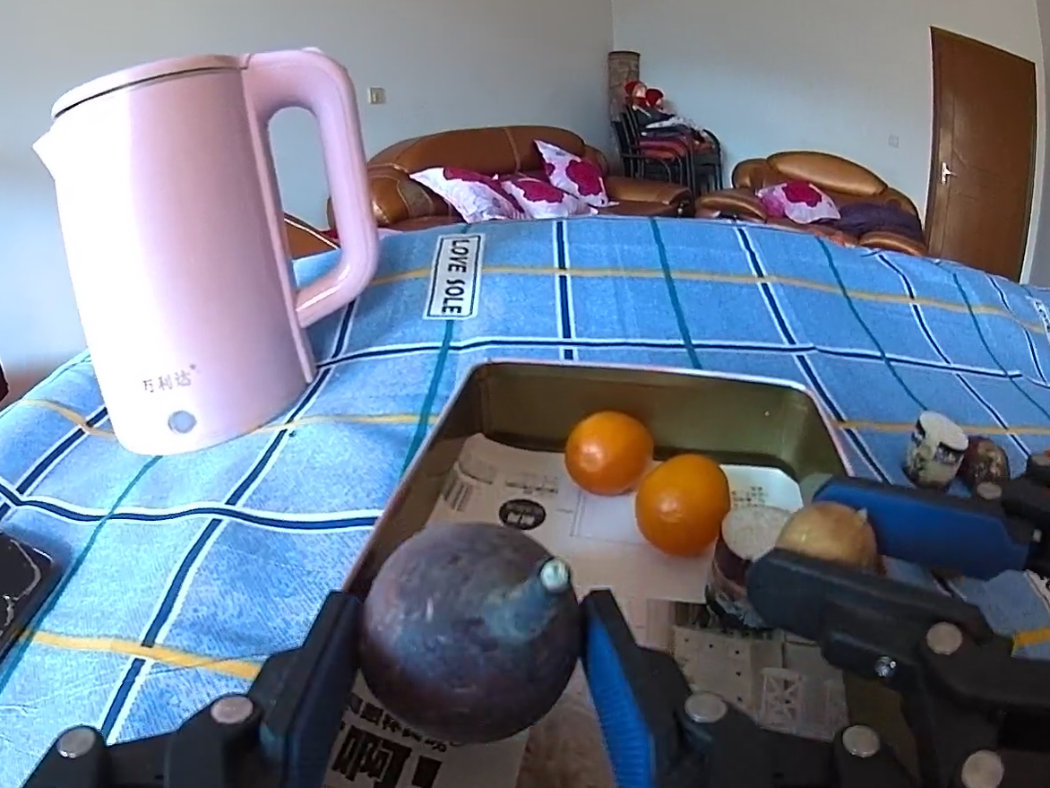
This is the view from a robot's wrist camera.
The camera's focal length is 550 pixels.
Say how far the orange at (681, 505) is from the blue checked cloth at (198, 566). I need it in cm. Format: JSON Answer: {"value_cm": 18.3}
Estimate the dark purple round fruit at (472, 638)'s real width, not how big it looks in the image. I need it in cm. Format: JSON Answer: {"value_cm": 4.3}
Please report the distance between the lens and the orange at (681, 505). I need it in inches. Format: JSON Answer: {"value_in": 7.0}
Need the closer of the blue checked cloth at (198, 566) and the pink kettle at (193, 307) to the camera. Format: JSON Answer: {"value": "blue checked cloth"}
